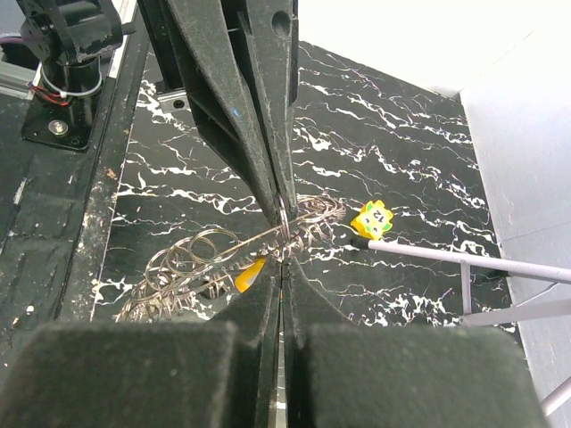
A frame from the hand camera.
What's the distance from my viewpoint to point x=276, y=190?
15.1 cm
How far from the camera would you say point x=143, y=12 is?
15.2 cm
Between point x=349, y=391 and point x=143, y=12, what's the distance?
17.5 cm
